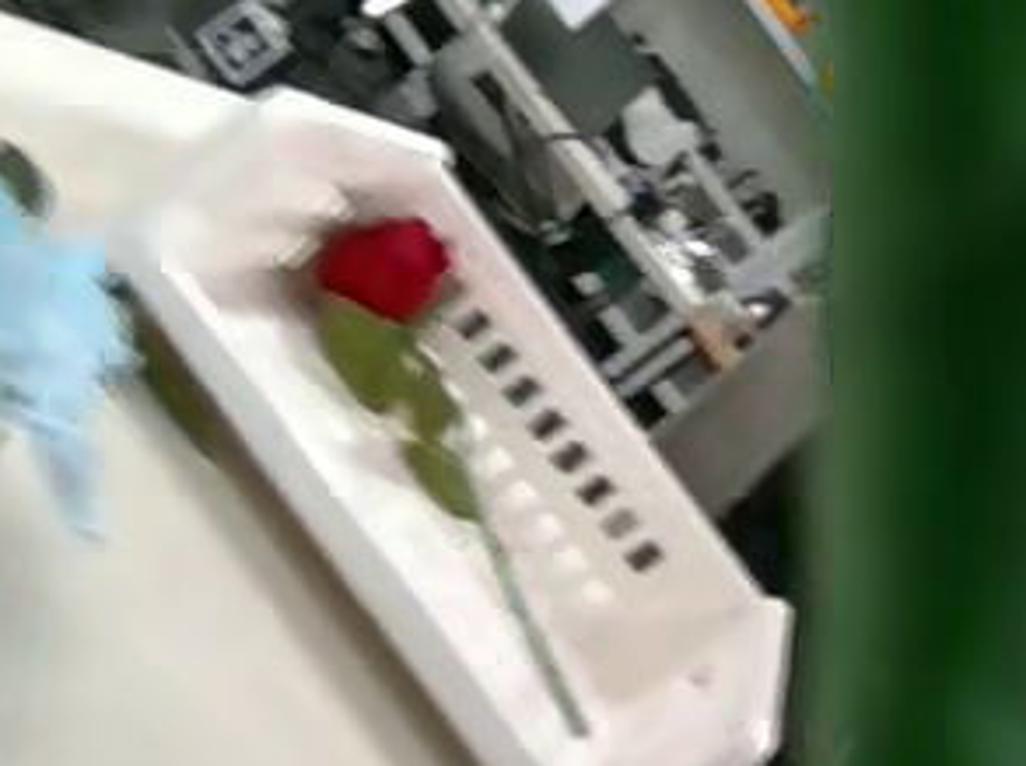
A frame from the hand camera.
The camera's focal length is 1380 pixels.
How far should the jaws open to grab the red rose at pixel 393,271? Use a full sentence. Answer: The span of the red rose at pixel 393,271 from edge to edge is 6.9 cm.
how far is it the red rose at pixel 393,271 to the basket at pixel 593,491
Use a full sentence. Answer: The red rose at pixel 393,271 and the basket at pixel 593,491 sit about 18.4 cm from each other.
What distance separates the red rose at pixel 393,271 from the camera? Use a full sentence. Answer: In this image, the depth of the red rose at pixel 393,271 is roughly 75.3 cm.
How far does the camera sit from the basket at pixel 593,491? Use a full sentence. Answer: The estimated depth of the basket at pixel 593,491 from the camera is 83.4 cm.
